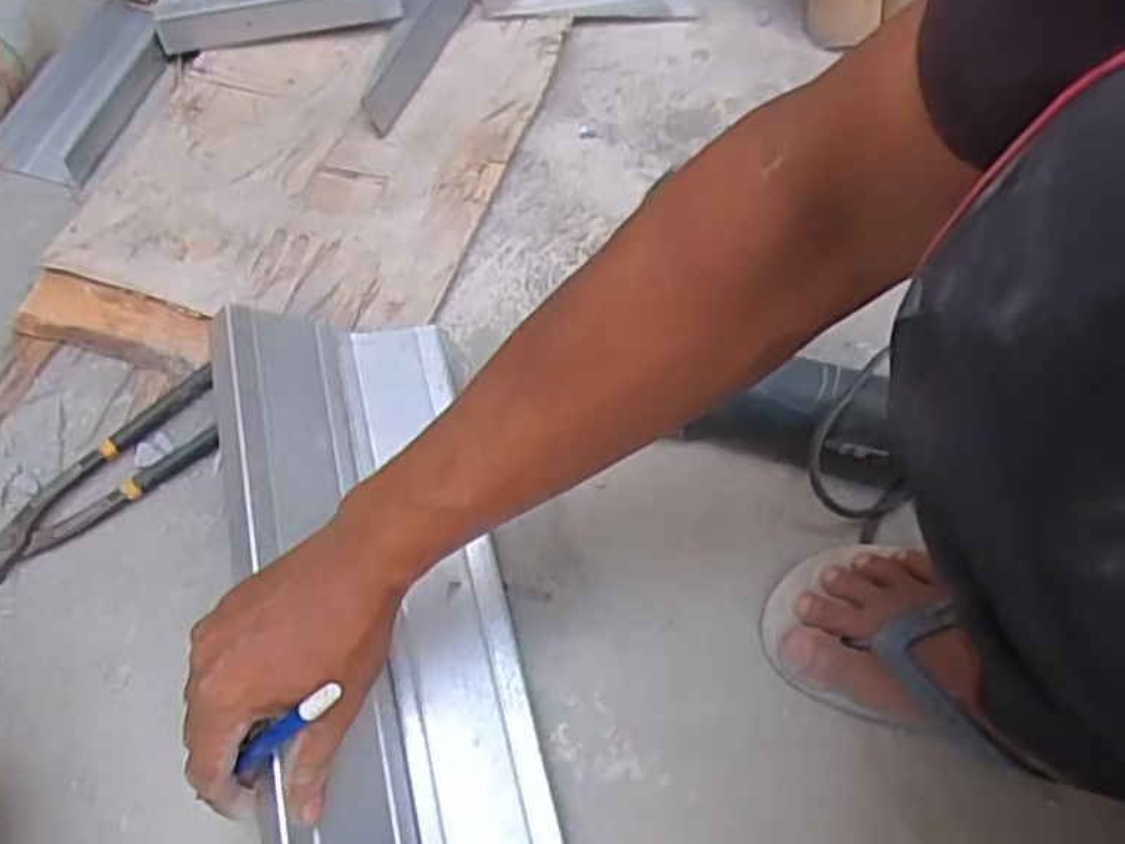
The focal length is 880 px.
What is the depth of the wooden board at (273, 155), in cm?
73.8
